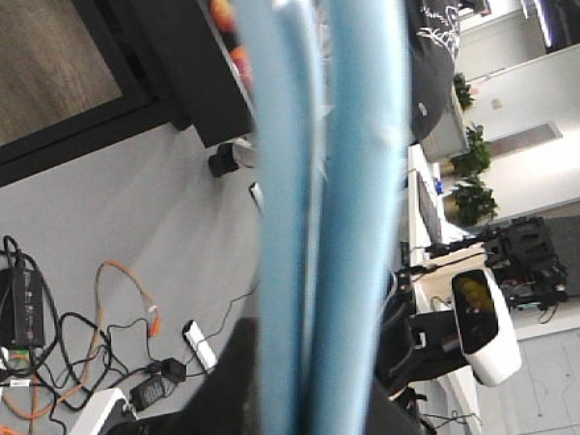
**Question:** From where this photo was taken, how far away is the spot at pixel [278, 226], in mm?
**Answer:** around 66 mm

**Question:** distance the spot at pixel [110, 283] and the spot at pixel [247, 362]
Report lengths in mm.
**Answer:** around 1867 mm

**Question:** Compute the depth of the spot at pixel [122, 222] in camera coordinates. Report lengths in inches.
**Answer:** around 79.6 in

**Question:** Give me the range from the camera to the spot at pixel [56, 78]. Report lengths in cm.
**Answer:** around 116.4 cm

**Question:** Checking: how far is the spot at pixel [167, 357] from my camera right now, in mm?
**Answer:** around 2052 mm

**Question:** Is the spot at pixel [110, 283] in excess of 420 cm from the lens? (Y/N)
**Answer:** N

